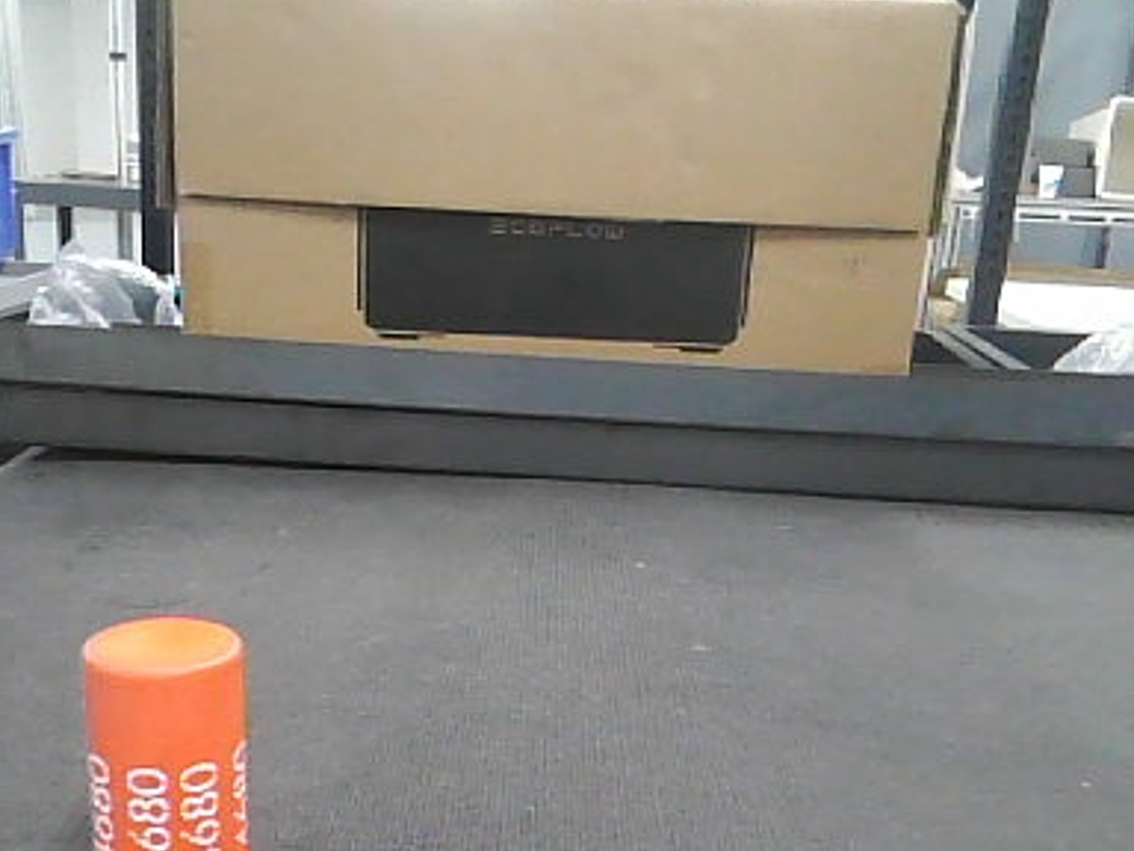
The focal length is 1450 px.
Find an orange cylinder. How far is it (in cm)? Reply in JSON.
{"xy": [169, 808], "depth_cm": 41.7}
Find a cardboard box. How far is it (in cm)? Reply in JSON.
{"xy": [562, 166], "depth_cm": 90.4}
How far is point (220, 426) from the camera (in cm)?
94.3
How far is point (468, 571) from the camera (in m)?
0.758
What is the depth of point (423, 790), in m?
0.515
